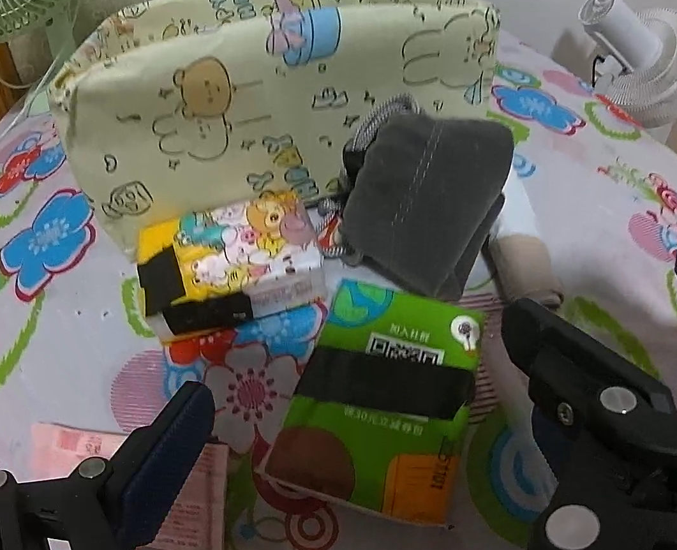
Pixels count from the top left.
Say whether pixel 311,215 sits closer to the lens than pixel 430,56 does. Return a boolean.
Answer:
False
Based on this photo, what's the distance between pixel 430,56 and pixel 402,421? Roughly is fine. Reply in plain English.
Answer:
The direct distance between pixel 430,56 and pixel 402,421 works out to 143 millimetres.
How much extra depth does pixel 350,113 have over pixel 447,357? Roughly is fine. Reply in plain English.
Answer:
The depth of pixel 350,113 minus the depth of pixel 447,357 comes out to 42 millimetres.
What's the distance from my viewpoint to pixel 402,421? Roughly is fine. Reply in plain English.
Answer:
From where the picture was taken, pixel 402,421 is about 104 millimetres away.
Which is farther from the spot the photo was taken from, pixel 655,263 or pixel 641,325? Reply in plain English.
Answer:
Of pixel 655,263 and pixel 641,325, the one farther from the camera is pixel 655,263.
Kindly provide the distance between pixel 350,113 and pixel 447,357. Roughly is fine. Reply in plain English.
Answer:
Measured in 3D, the distance from pixel 350,113 to pixel 447,357 is 107 millimetres.
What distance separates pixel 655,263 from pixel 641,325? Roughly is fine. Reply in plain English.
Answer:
In the real scene, pixel 655,263 and pixel 641,325 are separated by 51 millimetres, point to point.
